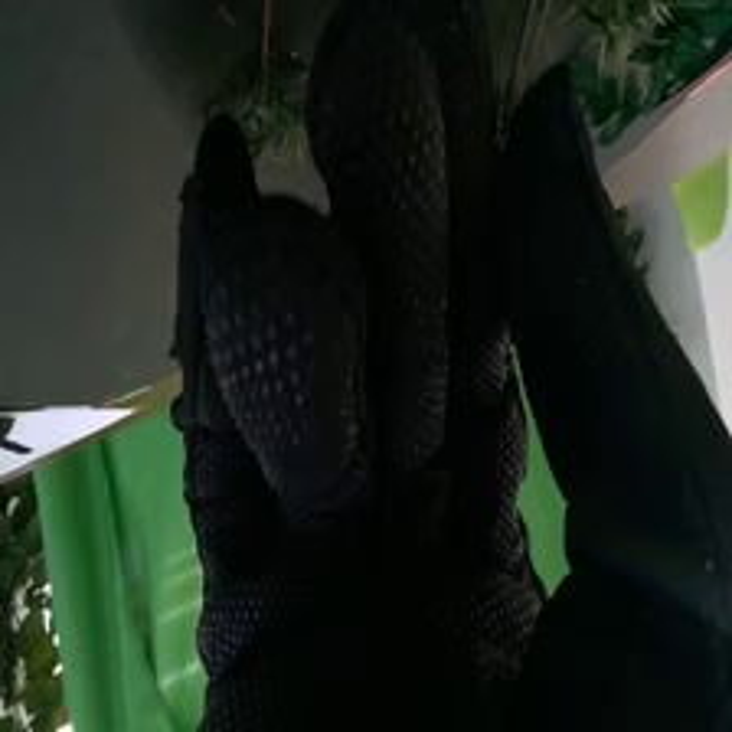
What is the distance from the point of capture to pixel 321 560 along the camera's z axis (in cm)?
7.5
